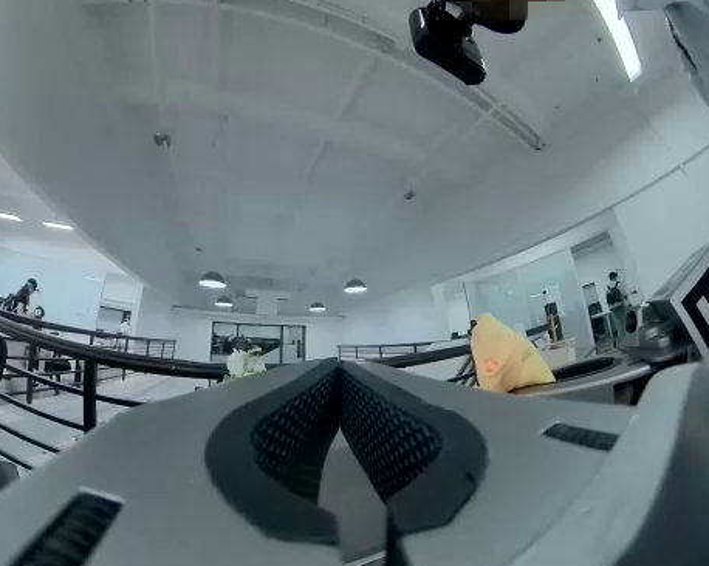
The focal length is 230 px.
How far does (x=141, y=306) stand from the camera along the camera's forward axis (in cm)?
407.2

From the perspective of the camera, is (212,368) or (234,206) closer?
(212,368)

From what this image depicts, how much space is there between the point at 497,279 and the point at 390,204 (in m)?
3.228

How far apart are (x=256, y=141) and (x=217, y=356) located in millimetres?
6017

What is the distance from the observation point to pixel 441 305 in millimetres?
5020

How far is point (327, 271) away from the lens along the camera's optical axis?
6853mm

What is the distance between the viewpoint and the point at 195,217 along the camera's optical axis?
3871 mm

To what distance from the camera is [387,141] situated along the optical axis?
2.708 m

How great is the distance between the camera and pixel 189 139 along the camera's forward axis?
2.252 m

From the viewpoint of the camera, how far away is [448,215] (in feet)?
13.479

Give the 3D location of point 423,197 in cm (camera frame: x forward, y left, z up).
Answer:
(397.1, -127.4, 153.5)

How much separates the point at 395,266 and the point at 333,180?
9.031 feet

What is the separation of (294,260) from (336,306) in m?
2.300

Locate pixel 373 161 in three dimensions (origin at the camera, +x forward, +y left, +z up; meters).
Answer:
(3.061, -0.296, 1.741)

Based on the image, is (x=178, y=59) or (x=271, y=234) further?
(x=271, y=234)

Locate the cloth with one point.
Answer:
[508,353]

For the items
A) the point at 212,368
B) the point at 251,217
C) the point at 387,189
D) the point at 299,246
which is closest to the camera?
the point at 212,368

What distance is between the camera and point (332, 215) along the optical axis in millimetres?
4383
